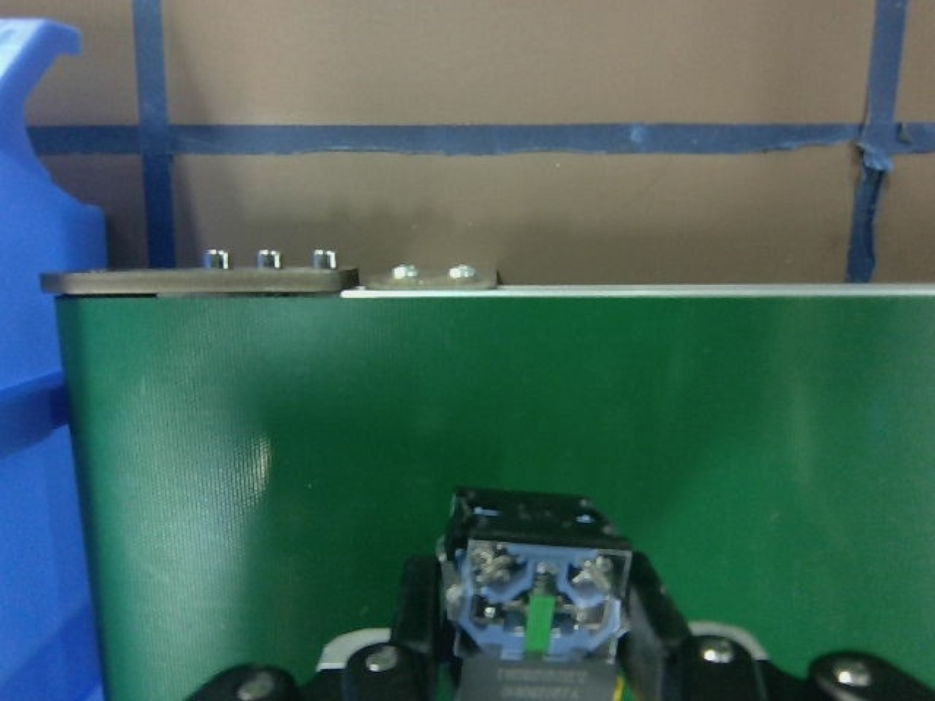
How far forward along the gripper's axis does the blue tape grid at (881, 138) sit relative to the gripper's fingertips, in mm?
The blue tape grid at (881, 138): 84 mm.
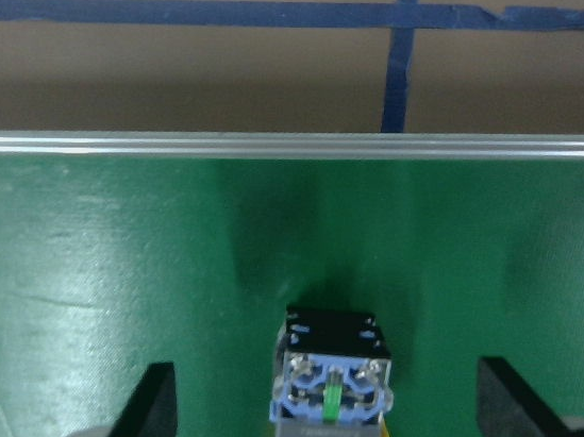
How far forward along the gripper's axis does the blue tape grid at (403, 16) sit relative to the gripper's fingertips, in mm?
The blue tape grid at (403, 16): 63 mm.
